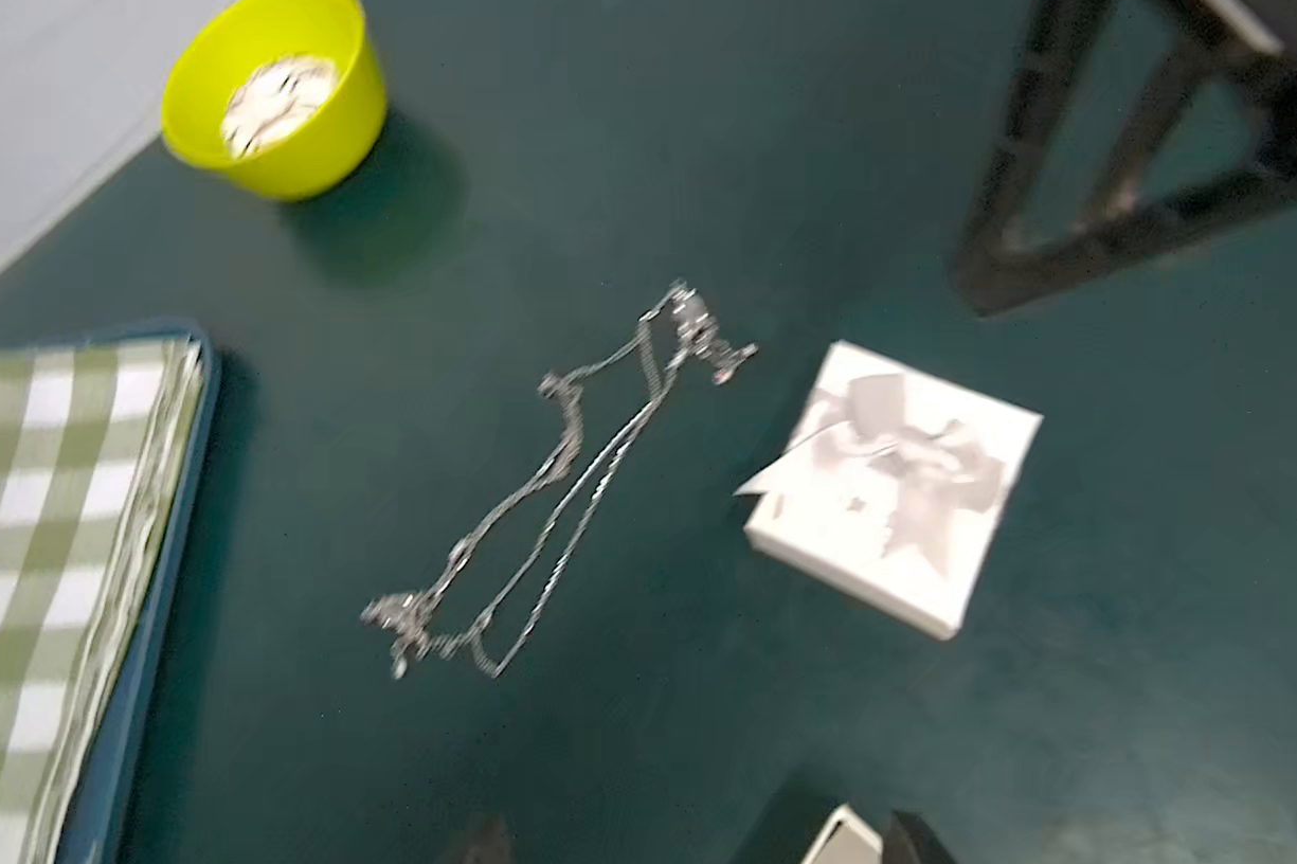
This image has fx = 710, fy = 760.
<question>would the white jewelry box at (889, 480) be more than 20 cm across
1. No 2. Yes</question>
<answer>1</answer>
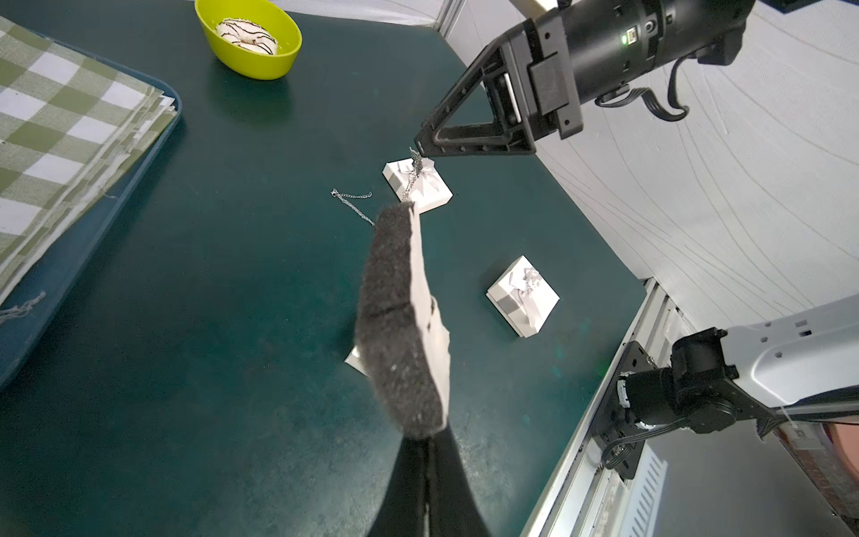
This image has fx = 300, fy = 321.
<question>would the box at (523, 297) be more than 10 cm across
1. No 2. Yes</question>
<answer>1</answer>
